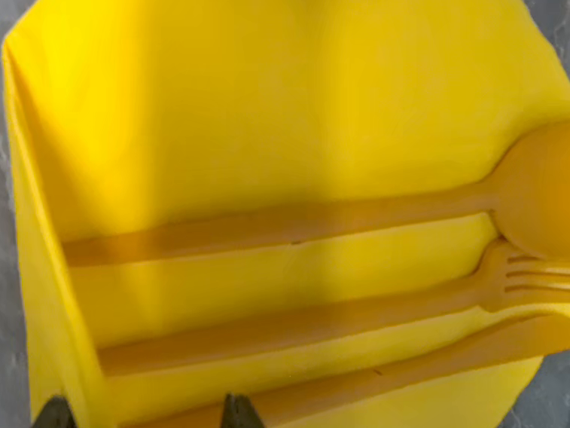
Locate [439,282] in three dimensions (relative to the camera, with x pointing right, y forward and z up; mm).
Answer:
(44, 180, -18)

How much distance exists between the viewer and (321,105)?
0.14 meters

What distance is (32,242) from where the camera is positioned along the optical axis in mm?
100

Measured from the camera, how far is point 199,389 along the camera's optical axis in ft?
0.47

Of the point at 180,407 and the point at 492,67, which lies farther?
the point at 492,67

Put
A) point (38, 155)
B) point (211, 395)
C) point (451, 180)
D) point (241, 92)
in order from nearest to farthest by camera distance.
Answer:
point (38, 155) → point (241, 92) → point (211, 395) → point (451, 180)

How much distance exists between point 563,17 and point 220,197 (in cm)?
12.2

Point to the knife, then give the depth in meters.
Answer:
(392, 374), 0.178 meters

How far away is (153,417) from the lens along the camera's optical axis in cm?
13.9

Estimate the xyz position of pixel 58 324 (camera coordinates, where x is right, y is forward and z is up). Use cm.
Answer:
(-4.5, 9.8, -2.1)

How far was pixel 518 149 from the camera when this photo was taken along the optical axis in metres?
0.17

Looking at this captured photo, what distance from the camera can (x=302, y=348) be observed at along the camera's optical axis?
6.21 inches

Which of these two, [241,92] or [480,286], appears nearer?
[241,92]

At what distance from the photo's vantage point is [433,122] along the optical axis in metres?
0.16

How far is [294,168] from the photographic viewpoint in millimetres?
139

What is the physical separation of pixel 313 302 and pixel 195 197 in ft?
0.16

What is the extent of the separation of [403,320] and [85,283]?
0.10m

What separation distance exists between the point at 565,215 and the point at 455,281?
3.5 centimetres
